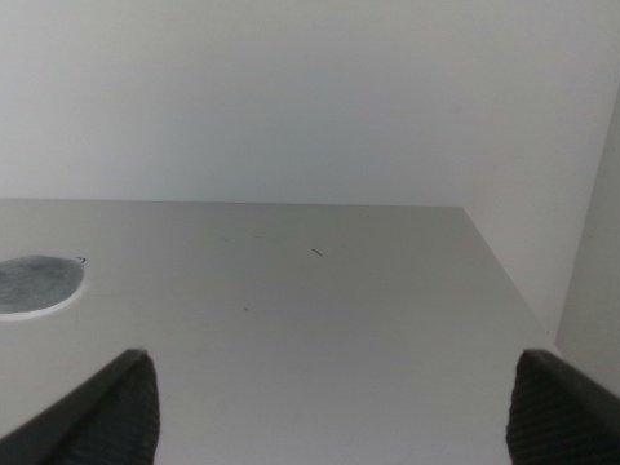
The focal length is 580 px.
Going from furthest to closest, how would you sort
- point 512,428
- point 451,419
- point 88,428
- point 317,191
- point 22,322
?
point 317,191, point 22,322, point 451,419, point 512,428, point 88,428

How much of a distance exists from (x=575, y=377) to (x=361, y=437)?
0.26 m

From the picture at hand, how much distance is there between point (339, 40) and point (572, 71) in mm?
249

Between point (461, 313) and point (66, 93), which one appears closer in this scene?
point (461, 313)

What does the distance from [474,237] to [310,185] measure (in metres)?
0.19

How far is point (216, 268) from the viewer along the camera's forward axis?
20.65 inches

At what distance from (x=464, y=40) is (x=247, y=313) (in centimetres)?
36.1

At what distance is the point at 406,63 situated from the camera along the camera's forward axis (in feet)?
2.00

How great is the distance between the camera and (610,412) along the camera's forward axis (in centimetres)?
8.9

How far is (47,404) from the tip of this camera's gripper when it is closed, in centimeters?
29.6

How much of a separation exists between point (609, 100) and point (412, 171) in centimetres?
21.9

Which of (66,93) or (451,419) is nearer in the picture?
(451,419)

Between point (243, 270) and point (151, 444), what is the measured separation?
0.41 metres

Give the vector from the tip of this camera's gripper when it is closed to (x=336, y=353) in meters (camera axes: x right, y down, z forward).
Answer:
(0.014, 0.053, 0.296)

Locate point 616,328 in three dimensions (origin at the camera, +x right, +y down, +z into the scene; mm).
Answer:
(329, 103, 636)

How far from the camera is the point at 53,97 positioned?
0.60 metres

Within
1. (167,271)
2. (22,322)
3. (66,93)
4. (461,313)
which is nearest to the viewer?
(22,322)

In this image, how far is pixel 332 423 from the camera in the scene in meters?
0.35

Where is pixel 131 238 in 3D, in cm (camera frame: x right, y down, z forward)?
(-17.6, 0.6, 57.3)

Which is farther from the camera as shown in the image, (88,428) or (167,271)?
(167,271)

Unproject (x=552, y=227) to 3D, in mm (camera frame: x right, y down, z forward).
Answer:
(289, -5, 707)

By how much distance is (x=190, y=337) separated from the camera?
424mm

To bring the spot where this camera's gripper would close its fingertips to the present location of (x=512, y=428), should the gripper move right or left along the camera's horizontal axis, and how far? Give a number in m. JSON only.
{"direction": "right", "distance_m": 0.035}

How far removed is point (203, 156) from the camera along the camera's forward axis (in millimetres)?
642

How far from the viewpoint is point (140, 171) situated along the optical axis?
0.65 metres

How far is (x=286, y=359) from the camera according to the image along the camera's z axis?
1.331 feet

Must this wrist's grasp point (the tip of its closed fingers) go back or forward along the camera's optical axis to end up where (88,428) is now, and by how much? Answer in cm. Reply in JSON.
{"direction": "back", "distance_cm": 3.3}
